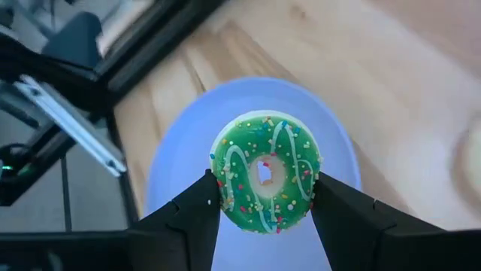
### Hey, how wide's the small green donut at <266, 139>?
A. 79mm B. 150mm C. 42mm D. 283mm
C

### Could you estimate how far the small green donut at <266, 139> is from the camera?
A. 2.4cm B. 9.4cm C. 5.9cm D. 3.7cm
B

